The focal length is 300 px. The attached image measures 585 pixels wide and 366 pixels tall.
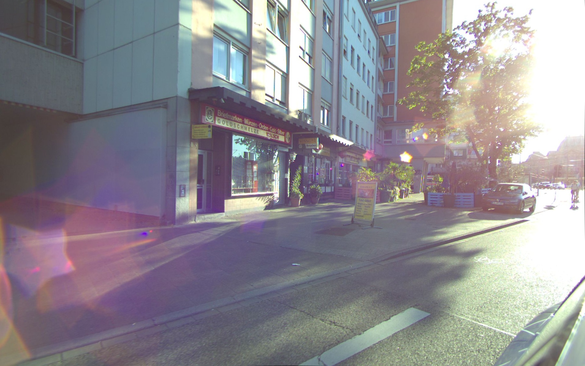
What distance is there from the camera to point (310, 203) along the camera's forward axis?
16.3 metres

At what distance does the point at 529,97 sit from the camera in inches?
902

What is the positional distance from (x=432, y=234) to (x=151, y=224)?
7805mm

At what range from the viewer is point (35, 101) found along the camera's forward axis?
10374 mm

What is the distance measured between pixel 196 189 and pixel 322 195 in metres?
10.2

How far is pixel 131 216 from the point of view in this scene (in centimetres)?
927

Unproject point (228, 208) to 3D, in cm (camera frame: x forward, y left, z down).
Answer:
(1083, 216, 101)

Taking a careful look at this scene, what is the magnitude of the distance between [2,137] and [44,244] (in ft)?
45.8

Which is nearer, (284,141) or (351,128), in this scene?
(284,141)

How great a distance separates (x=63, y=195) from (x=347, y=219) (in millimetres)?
11157

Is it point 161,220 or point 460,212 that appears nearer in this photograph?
point 161,220

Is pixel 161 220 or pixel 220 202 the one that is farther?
pixel 220 202

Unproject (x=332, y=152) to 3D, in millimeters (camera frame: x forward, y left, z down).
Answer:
(20590, -3002, -1789)

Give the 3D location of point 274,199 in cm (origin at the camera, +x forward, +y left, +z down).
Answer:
(1373, 66, 85)

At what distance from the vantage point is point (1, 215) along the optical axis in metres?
9.56

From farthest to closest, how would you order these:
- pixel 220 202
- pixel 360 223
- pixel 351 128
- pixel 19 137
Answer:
1. pixel 351 128
2. pixel 19 137
3. pixel 220 202
4. pixel 360 223

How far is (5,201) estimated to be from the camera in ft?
44.9

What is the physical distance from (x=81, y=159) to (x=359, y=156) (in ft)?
65.1

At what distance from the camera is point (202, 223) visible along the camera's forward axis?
903 cm

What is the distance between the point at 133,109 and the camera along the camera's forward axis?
31.1ft

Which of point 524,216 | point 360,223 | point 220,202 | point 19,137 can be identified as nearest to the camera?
point 360,223

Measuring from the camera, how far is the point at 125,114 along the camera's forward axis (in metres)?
9.77

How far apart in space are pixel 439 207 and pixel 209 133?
12184 millimetres
